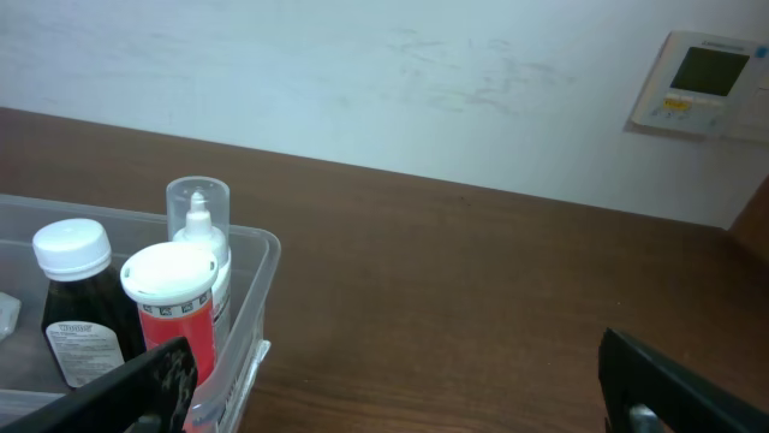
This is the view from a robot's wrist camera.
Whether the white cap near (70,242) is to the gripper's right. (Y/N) N
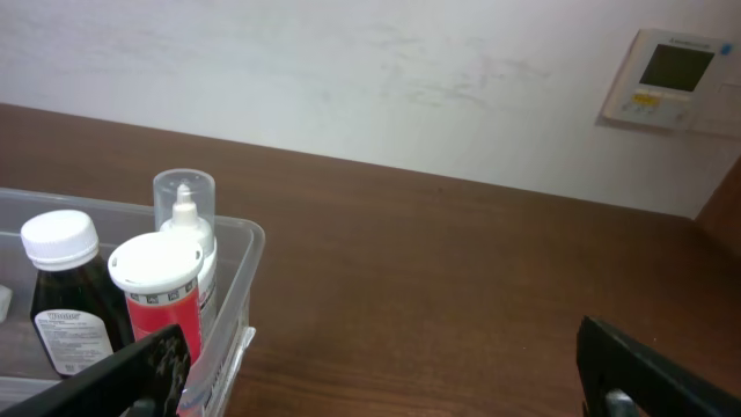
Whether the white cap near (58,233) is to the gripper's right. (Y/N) N
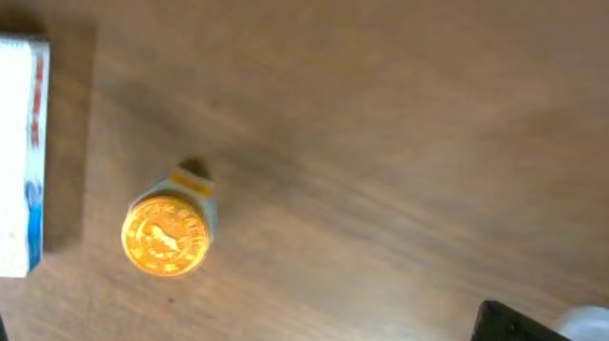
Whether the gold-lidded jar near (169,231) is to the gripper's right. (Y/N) N
